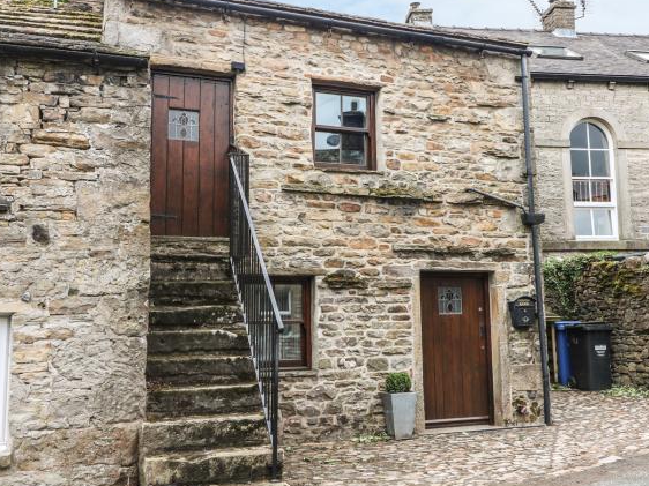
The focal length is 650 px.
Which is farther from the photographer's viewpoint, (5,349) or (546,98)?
(546,98)

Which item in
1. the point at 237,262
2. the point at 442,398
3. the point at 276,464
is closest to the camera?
the point at 276,464

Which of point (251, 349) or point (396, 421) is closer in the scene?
point (251, 349)

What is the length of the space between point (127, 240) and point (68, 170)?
0.77m

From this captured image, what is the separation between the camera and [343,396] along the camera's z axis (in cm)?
794

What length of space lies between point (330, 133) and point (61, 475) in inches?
201

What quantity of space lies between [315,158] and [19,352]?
4360mm

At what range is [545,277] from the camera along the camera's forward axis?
13.0 metres

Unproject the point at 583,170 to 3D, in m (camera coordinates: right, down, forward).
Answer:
(5.86, -1.65, 14.56)

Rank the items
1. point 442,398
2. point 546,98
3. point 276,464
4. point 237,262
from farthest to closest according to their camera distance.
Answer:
point 546,98
point 442,398
point 237,262
point 276,464

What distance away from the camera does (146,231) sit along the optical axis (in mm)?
5709

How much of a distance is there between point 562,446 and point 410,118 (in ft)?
14.7

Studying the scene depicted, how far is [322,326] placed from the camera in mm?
7957

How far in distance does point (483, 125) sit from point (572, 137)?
6578 millimetres

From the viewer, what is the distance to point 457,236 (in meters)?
8.69

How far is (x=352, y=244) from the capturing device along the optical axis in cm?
821

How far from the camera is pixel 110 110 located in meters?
5.74

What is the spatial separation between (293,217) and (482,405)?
365 cm

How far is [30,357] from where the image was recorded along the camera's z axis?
5.29 metres

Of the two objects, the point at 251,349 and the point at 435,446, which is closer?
the point at 251,349

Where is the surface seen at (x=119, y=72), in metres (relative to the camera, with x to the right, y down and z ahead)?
(-1.82, -1.52, 5.79)

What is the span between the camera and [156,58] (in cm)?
761

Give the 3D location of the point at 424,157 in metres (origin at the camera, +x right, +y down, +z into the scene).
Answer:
(1.34, -1.15, 8.68)
